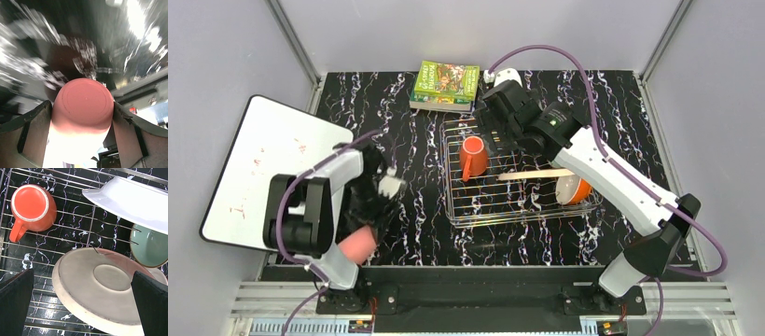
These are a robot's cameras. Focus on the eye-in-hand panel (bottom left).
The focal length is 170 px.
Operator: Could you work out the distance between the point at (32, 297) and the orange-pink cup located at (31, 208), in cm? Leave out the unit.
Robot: 22.5
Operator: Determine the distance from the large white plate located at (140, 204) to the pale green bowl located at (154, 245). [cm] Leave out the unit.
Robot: 15.5
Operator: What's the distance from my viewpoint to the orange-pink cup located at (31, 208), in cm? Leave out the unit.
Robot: 27.0
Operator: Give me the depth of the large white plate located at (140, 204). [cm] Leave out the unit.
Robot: 24.2
